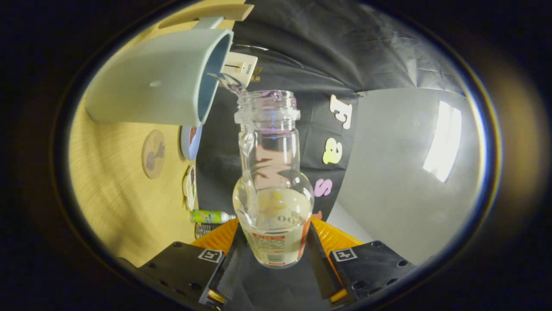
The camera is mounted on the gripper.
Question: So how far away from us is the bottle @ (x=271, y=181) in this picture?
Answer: The range from the camera to the bottle @ (x=271, y=181) is 8.8 centimeters.

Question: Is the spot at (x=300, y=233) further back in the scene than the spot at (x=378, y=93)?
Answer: No.

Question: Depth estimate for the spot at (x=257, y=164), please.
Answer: The spot at (x=257, y=164) appears at a camera distance of 8.6 centimeters.

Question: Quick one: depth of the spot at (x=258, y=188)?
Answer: Measured from the camera, the spot at (x=258, y=188) is 8.8 centimeters away.

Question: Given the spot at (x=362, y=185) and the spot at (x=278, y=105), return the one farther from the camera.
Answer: Between the spot at (x=362, y=185) and the spot at (x=278, y=105), the greater distance from the camera belongs to the spot at (x=362, y=185).

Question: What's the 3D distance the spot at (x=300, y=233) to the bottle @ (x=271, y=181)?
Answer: The vector from the spot at (x=300, y=233) to the bottle @ (x=271, y=181) has a length of 5.3 centimeters.

